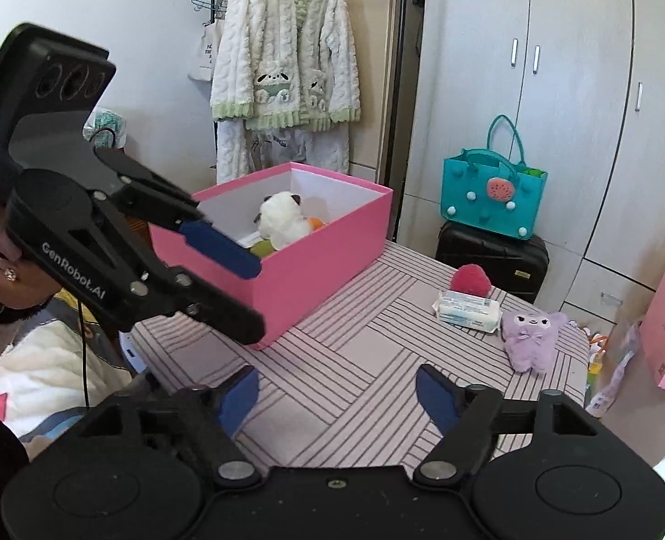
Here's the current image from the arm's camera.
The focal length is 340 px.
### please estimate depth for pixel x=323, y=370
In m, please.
Looking through the camera, pixel x=323, y=370 is about 0.341 meters away.

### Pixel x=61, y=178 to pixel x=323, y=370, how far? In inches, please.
Pixel x=61, y=178 and pixel x=323, y=370 are 11.5 inches apart.

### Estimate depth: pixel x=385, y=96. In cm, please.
The distance between the lens and pixel x=385, y=96 is 121.7 centimeters.

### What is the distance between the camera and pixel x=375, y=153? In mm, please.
The range from the camera to pixel x=375, y=153 is 1352 millimeters.

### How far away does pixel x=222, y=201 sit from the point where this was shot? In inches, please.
The distance from the camera to pixel x=222, y=201 is 19.4 inches.

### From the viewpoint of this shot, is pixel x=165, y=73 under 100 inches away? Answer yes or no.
yes

